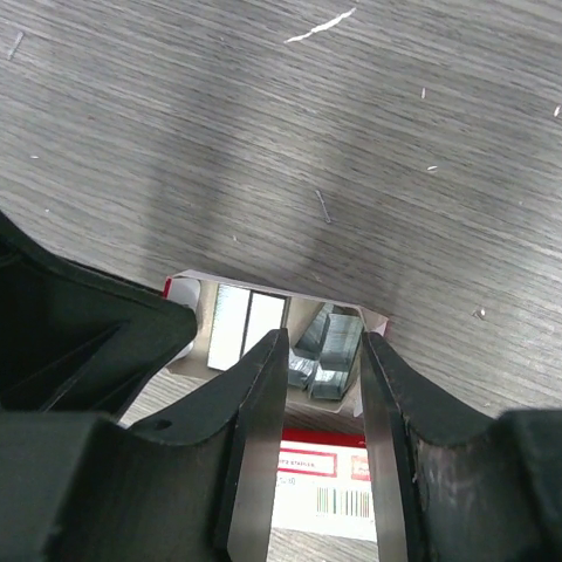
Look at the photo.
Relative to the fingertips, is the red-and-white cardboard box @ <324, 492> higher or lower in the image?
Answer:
Lower.
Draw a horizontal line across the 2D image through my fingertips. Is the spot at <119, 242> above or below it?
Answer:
Above.
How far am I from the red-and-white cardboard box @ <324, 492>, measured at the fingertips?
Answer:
2.5 in.
